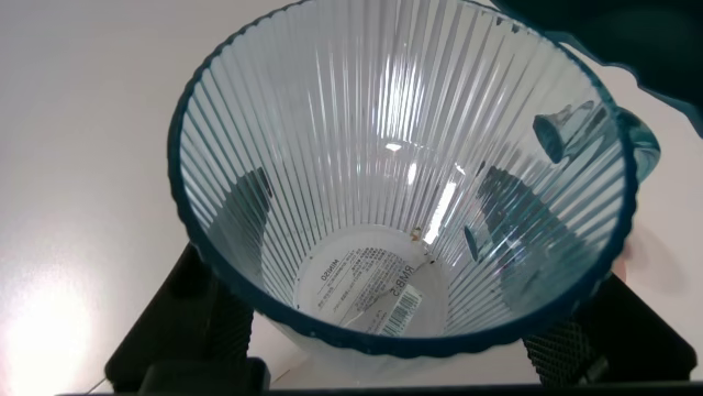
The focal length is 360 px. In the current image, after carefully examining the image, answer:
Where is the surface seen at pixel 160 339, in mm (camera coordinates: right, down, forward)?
(-36, 28, 68)

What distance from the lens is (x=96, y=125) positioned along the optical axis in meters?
0.354

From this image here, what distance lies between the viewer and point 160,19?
0.344m

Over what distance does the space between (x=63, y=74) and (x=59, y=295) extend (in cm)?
22.1

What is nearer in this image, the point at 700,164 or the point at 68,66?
the point at 700,164

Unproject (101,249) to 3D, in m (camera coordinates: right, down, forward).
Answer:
(-0.243, 0.052, 0.352)

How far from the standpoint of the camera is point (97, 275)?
0.352m

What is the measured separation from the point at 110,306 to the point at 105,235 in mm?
71

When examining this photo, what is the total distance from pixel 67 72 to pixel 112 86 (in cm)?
4.8

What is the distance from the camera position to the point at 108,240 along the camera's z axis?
35.3 centimetres

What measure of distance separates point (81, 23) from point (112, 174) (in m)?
0.154

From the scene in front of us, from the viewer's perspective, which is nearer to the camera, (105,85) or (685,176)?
(685,176)

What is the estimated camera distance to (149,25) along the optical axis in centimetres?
34.5

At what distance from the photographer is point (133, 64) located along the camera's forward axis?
352 millimetres

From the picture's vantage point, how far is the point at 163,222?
361 mm

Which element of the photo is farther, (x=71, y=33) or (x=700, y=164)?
(x=71, y=33)

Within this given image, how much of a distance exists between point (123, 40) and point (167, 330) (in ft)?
1.247

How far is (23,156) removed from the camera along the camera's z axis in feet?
1.150

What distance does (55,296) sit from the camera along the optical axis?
1.141 feet

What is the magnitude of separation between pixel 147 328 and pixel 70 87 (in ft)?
1.291

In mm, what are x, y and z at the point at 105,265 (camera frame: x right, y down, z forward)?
(-239, 69, 353)
